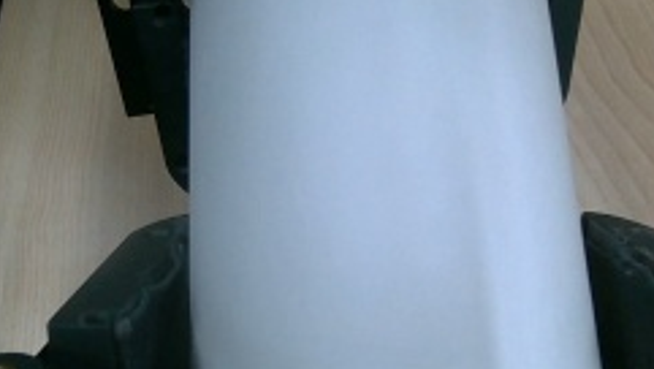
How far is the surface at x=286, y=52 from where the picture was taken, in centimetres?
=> The distance from the camera to the surface at x=286, y=52 is 8.0 cm.
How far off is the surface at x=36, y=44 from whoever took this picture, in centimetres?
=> The surface at x=36, y=44 is at a depth of 26.2 cm.
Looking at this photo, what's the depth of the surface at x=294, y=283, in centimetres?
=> Along the camera's viewing axis, the surface at x=294, y=283 is 7.2 cm out.
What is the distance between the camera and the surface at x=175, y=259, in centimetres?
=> From where the picture was taken, the surface at x=175, y=259 is about 8.3 cm away.
